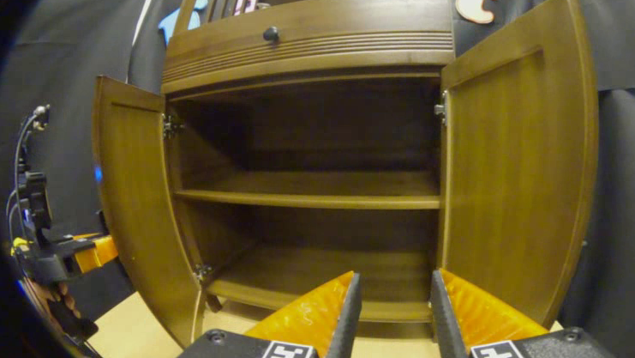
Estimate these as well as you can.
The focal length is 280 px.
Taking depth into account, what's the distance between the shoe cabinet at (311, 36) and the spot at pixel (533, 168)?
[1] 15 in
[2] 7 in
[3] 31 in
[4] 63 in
[1] 15 in
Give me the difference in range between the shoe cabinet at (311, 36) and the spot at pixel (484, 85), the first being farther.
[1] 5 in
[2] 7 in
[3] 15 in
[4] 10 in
[2] 7 in
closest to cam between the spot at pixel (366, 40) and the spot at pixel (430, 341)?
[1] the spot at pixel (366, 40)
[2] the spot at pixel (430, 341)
[1] the spot at pixel (366, 40)
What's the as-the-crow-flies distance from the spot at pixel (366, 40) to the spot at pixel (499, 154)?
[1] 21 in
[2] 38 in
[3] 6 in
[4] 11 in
[4] 11 in
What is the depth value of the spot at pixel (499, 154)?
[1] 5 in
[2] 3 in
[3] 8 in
[3] 8 in
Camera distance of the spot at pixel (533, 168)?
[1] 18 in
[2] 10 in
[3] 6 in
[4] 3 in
[3] 6 in
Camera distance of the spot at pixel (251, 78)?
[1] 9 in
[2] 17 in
[2] 17 in
